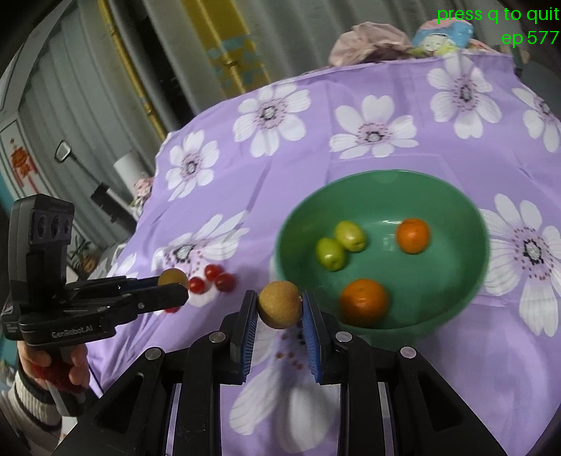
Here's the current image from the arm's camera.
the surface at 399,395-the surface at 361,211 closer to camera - the surface at 399,395
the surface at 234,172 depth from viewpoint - 61.0 cm
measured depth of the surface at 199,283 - 30.4 cm
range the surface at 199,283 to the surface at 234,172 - 40.8 cm
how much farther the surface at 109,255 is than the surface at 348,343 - 162.2 cm
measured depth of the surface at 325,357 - 7.1 cm
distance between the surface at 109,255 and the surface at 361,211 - 233.2 cm
